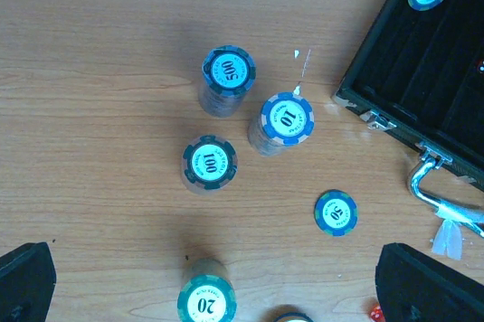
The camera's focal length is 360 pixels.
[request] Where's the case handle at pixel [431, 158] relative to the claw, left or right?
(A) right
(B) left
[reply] A
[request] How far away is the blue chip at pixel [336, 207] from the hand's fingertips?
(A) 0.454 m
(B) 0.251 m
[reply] B
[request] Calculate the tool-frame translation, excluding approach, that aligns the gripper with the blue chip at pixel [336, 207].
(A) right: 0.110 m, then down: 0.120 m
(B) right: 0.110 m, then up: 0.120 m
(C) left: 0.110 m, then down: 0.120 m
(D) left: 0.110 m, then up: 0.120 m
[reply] A
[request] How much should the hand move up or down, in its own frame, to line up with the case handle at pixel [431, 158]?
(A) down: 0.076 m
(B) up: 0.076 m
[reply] A
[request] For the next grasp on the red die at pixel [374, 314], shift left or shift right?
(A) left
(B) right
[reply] B
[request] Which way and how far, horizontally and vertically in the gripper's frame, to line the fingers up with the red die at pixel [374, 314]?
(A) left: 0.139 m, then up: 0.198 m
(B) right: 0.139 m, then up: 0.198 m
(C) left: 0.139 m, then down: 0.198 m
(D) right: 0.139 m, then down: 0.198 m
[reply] D
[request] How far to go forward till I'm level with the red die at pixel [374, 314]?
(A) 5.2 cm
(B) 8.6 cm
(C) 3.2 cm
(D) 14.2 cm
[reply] D
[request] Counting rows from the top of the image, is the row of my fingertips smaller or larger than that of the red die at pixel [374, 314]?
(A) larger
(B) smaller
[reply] B
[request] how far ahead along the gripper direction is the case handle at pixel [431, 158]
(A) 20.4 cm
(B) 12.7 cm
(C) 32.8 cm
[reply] A
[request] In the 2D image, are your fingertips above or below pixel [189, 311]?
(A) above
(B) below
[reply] A
